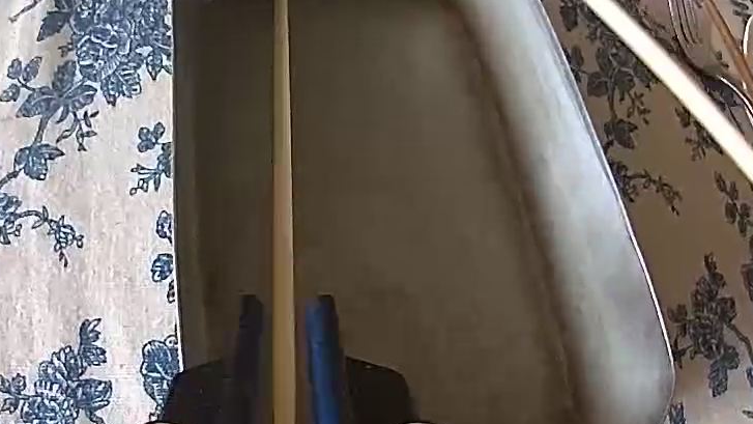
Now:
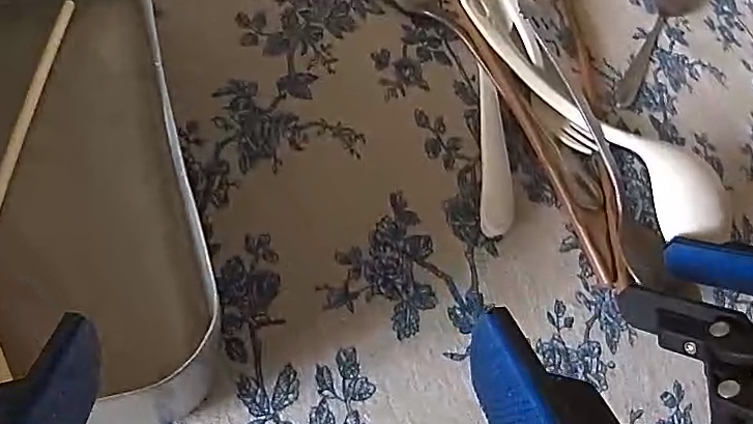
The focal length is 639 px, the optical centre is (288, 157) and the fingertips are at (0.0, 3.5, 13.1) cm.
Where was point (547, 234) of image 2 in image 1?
out of view
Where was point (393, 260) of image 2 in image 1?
[708, 320]
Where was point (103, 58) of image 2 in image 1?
[424, 68]
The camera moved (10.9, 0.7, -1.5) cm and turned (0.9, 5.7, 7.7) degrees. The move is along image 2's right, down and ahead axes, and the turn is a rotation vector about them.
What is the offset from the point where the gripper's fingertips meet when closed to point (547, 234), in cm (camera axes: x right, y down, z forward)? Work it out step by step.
Same point in image 1: out of view, so can't triangulate
Estimated depth ≈ 24.1 cm
Right of the camera ≈ 10.4 cm
Down from the camera ≈ 3.1 cm
From the fingertips = (right, down, depth) − fingertips = (10.4, 3.1, 24.1) − (0.0, 3.5, 13.1) = (10.4, -0.4, 11.0) cm
Between the fingers? no
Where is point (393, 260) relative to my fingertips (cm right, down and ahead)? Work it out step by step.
Same point in image 1: (708, 320)
Lens distortion: too large to triangulate
Estimated depth ≈ 23.0 cm
Right of the camera = (x − centre x) × depth / focal length = (393 − 288) × 23.0 / 639 = 3.8 cm
Down from the camera = (y − centre y) × depth / focal length = (260 − 157) × 23.0 / 639 = 3.7 cm
From the fingertips = (right, down, depth) − fingertips = (3.8, 3.7, 23.0) − (0.0, 3.5, 13.1) = (3.8, 0.2, 9.9) cm
Between the fingers? no
